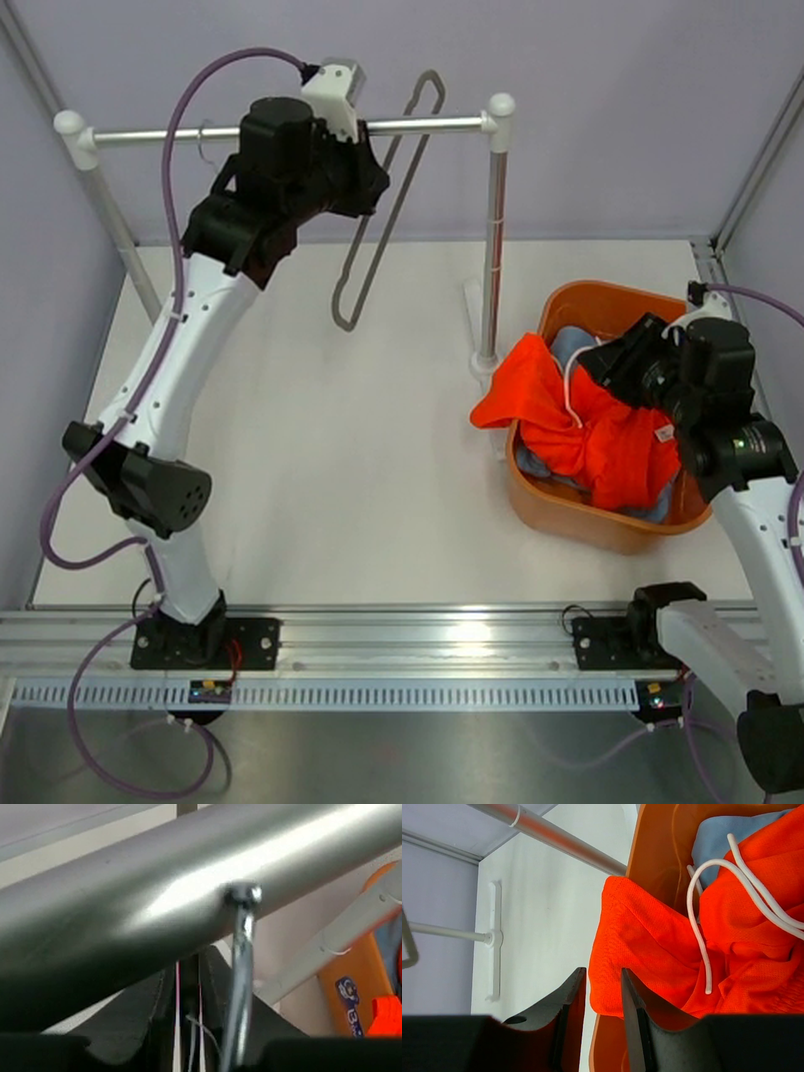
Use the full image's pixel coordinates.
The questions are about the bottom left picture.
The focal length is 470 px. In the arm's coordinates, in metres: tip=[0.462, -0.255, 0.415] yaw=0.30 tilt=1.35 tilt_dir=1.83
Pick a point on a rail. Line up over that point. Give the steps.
Rail: pixel (315, 833)
Where the gripper would land: (190, 957)
Gap right in the image ≈ 0.012 m
Gap up in the image ≈ 0.002 m
Image right, in the arm's axes = (cos(yaw), sin(yaw)) = (cos(0.30), sin(0.30)) = (0.955, 0.296)
Image up, in the arm's axes = (-sin(yaw), cos(yaw)) = (-0.296, 0.955)
Move = gap right × image right + gap up × image up = 0.012 × (0.955, 0.296) + 0.002 × (-0.296, 0.955) = (0.011, 0.005) m
Target = tip + move = (0.462, -0.255) + (0.011, 0.005) = (0.473, -0.250) m
Length of the move = √(0.011² + 0.005²) = 0.012 m
Lined up to begin with (within 0.02 m)? 0.012 < 0.02, so yes
